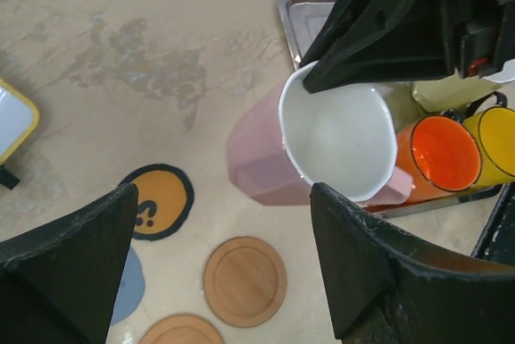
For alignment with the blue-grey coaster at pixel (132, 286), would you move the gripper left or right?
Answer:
Left!
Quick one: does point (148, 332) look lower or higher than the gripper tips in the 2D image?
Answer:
Point (148, 332) is lower in the 2D image.
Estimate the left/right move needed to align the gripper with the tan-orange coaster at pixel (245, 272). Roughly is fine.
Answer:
1 centimeter right or so.
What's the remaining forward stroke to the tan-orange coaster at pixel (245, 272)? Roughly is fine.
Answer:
Around 6 centimeters to go.
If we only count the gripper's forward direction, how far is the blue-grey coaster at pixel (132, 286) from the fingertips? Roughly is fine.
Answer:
Still 4 centimeters.
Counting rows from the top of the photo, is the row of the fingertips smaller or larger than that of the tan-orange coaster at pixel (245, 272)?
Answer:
The row number is smaller for the fingertips.
